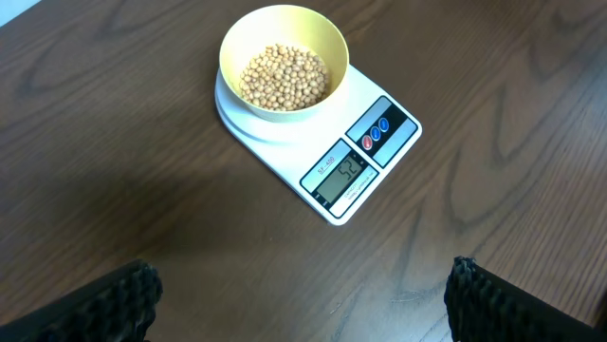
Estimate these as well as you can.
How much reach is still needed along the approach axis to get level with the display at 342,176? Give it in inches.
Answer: About 8.3 inches.
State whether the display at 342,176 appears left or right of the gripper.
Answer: Right.
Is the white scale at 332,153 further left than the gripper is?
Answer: No.
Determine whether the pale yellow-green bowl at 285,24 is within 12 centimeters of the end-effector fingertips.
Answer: No.
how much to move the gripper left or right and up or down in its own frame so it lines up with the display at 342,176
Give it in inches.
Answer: 1.5 inches right; 2.8 inches down.
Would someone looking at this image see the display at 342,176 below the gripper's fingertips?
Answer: No.
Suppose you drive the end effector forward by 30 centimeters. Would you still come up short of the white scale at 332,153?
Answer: No.
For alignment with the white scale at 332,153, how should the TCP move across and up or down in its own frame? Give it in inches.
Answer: 1.1 inches right; 2.0 inches down.
